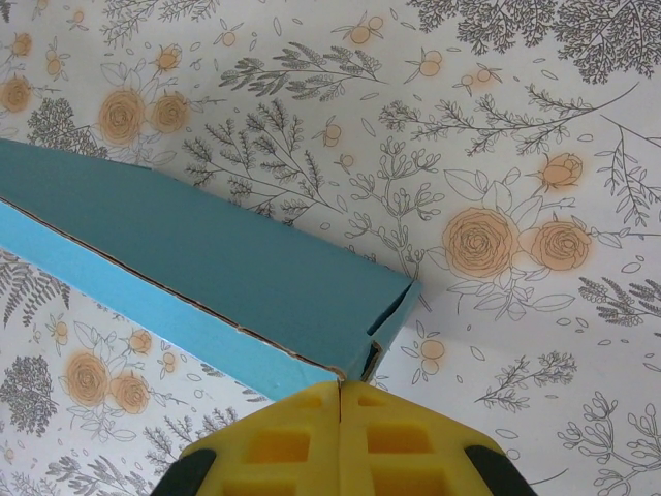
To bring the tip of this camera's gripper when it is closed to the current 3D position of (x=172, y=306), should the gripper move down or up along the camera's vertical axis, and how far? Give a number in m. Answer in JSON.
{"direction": "up", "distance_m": 0.020}

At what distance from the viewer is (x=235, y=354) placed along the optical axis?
0.103m

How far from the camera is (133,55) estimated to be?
0.943 ft

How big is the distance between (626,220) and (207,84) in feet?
0.862

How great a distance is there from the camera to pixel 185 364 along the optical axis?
0.898 ft

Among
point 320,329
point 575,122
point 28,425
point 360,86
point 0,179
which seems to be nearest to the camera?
point 320,329

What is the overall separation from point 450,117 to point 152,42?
8.47 inches

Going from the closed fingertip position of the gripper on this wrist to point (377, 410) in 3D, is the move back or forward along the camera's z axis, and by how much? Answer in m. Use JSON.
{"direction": "back", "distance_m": 0.018}

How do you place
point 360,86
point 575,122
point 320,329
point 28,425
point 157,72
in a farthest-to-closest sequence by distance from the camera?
point 28,425 > point 157,72 > point 360,86 > point 575,122 > point 320,329

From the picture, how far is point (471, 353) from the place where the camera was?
224 millimetres

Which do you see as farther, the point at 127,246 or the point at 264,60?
the point at 264,60

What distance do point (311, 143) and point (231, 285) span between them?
151 mm

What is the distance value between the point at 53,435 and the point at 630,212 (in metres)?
0.413

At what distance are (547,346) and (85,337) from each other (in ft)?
1.022

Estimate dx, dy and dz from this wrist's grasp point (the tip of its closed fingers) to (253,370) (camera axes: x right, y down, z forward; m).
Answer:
(-0.021, -0.005, 0.009)

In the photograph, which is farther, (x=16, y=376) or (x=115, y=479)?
(x=16, y=376)

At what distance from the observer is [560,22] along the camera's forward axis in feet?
0.698

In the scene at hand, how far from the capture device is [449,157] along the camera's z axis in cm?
22.8

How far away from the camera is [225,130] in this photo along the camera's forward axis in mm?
267

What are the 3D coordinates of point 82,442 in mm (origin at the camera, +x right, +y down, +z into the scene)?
(-188, 146, 298)

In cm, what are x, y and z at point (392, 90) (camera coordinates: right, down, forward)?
(3.5, -9.3, 23.7)

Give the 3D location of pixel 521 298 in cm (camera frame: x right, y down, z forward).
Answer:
(10.1, 2.7, 21.7)

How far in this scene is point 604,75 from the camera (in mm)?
207

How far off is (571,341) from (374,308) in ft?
0.432

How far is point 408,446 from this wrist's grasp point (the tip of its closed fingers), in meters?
0.024

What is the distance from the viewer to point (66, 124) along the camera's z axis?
30.4cm

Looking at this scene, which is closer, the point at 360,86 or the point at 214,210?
the point at 214,210
